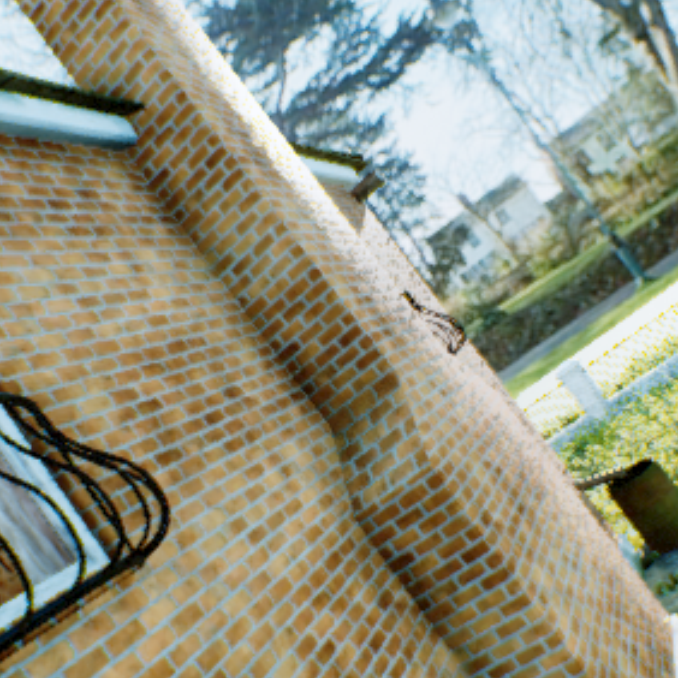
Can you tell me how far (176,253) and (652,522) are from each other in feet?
29.9

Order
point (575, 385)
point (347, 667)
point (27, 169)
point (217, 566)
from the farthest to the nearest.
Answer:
1. point (575, 385)
2. point (27, 169)
3. point (347, 667)
4. point (217, 566)

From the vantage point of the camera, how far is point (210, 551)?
16.9ft

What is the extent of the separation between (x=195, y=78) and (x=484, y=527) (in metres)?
5.42

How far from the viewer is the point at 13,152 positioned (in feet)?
21.2

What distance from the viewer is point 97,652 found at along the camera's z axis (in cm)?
401

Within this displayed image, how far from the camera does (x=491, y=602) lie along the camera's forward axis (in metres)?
6.39

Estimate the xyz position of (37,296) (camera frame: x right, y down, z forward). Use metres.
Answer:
(-2.12, -0.28, 5.51)

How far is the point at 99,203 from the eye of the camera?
697cm

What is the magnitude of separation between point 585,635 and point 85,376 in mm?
4767

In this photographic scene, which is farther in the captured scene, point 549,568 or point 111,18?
point 111,18

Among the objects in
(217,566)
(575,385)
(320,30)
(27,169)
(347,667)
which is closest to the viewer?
(217,566)

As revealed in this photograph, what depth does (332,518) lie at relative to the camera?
6556 millimetres

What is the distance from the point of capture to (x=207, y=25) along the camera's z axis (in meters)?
77.4

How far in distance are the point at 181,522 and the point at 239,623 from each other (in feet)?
2.52

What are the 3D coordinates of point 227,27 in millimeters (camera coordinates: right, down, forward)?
(-10905, -30502, 77744)

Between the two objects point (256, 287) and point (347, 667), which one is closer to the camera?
point (347, 667)

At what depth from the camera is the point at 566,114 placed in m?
76.4

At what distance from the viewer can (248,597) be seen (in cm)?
513

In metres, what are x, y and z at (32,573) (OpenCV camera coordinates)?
(-1.77, 1.37, 4.45)

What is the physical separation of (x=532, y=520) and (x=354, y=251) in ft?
11.5

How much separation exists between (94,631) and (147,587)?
0.50 metres
